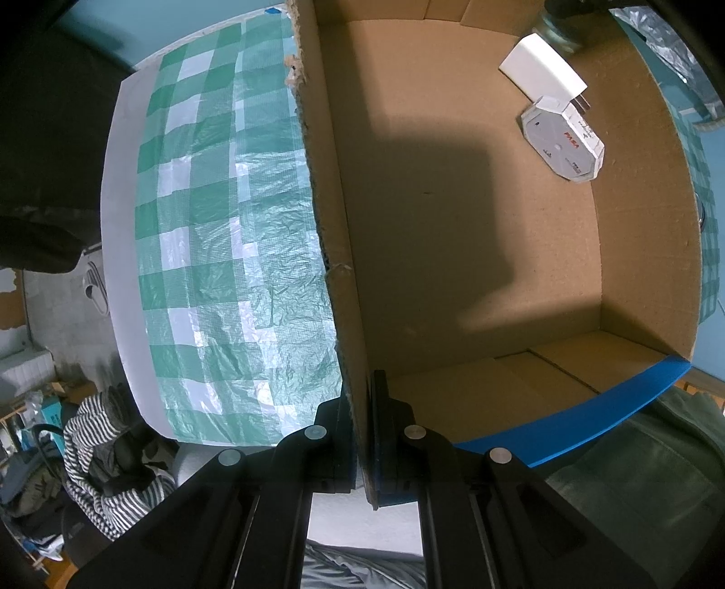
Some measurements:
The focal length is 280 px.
### depth from camera for the cardboard box seen at (x=476, y=218)
[inches] No need to be exact. Number only.
7

### depth from camera for the checked tablecloth seen at (x=213, y=254)
[inches] No need to be exact. Number only.
7

### depth from camera for the spot at (x=201, y=130)
[inches] No need to be exact. Number only.
6

